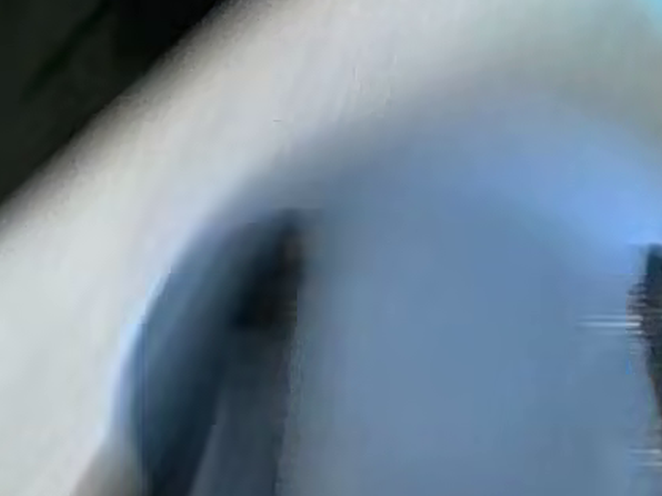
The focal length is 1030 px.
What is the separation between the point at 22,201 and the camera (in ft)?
1.001

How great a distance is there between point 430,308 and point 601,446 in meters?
0.085

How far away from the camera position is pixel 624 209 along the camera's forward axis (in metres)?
0.338

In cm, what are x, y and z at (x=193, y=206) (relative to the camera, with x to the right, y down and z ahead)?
(-4.1, -1.2, 31.4)

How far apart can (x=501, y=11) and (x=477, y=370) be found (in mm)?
117

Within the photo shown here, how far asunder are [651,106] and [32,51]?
0.191 metres

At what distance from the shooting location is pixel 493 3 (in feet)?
1.021

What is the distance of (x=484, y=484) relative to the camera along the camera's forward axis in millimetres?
354

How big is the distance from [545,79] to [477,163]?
33 mm

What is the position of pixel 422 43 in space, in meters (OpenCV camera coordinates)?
(0.028, -0.061, 0.312)

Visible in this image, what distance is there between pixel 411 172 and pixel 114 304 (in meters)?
0.101

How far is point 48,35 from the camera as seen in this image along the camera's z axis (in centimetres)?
29.1

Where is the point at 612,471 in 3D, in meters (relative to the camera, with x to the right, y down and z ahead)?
(0.102, 0.081, 0.362)

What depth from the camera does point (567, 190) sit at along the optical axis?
332 mm

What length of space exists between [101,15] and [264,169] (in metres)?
0.064

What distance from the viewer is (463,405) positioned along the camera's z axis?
34.5cm

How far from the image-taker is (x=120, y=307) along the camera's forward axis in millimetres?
321

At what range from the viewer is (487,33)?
0.314 m
